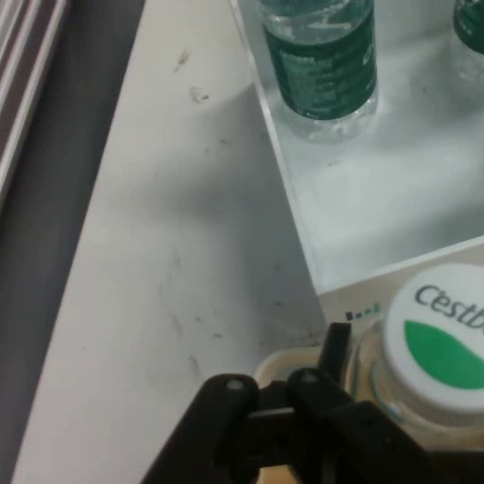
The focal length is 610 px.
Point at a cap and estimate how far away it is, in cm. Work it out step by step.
Position in the image: (461, 338)
Opposite edges: (462, 264), (462, 426)
Size in pixels = 426 - 264 = 162 px
Physical size ≈ 3.9 cm
Depth = focal length * physical size / size in pixels = 610 * 3.9 / 162 = 14.7 cm
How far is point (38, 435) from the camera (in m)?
0.34
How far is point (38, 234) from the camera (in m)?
0.58
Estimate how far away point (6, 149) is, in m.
0.53
